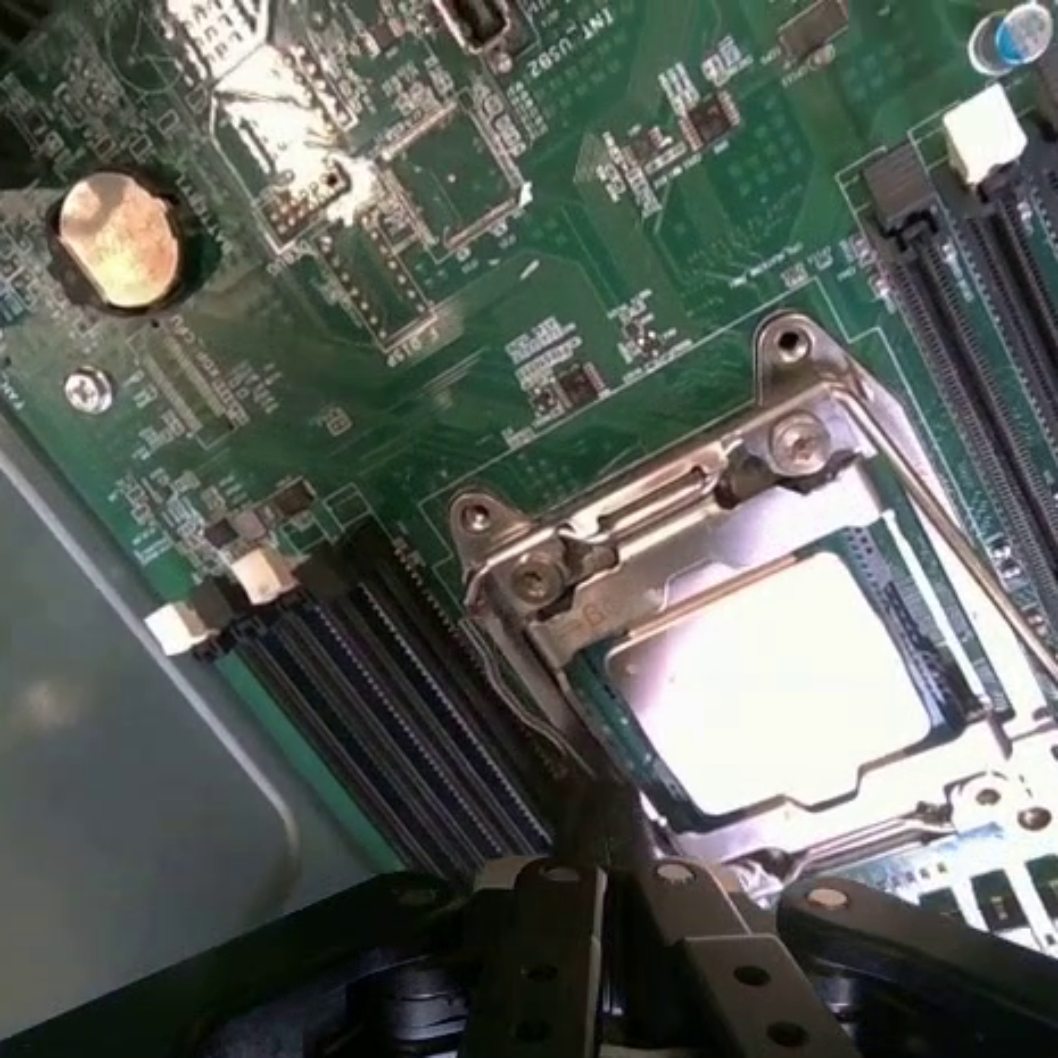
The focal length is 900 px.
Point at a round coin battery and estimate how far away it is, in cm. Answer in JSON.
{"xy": [119, 240], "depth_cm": 13.5}
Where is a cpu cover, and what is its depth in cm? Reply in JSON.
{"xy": [704, 513], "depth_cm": 13.5}
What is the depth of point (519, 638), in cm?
15.4
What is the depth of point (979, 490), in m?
0.131
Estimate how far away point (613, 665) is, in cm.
14.8
